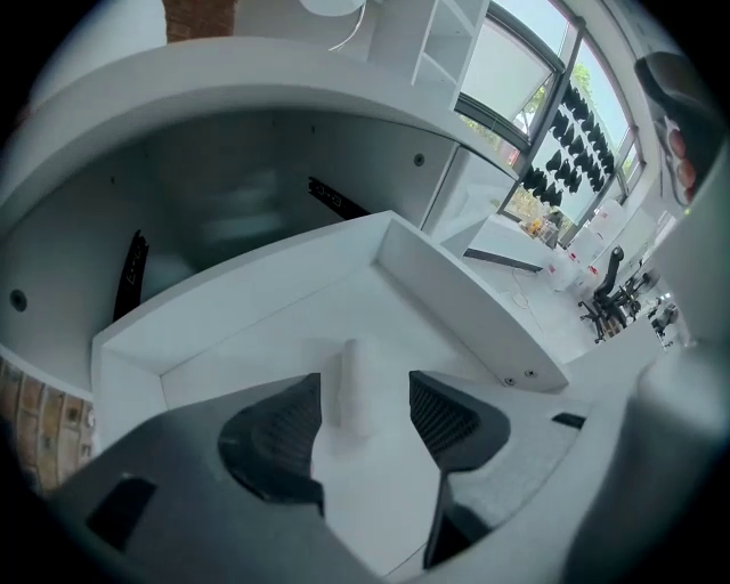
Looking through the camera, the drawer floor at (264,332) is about 6.6 inches away.
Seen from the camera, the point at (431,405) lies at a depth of 2.7 inches.
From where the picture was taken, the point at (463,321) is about 7.7 inches away.
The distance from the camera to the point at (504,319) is 6.1 inches.
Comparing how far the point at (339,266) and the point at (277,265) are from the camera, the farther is the point at (339,266).
